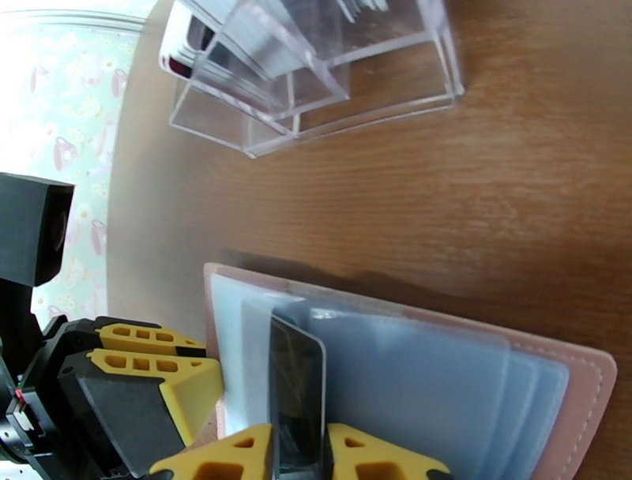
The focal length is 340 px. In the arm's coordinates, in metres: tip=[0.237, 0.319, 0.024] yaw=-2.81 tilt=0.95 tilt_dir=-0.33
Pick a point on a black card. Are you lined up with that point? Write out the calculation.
Black card: pixel (296, 372)
Going straight down, the gripper lands at: (318, 426)
Error right in the image ≈ -0.004 m
Error up in the image ≈ 0.018 m
Image right, in the arm's axes = (cos(yaw), sin(yaw)) = (cos(-2.81), sin(-2.81)) = (-0.946, -0.326)
Image up, in the arm's axes = (-sin(yaw), cos(yaw)) = (0.326, -0.946)
Move = error right × image right + error up × image up = -0.004 × (-0.946, -0.326) + 0.018 × (0.326, -0.946) = (0.010, -0.016) m
Goal = tip + move = (0.237, 0.319) + (0.010, -0.016) = (0.247, 0.303) m
Length of the move = √(0.010² + (-0.016)²) = 0.019 m
Lined up (within 0.02 m)? 0.019 < 0.02, so yes
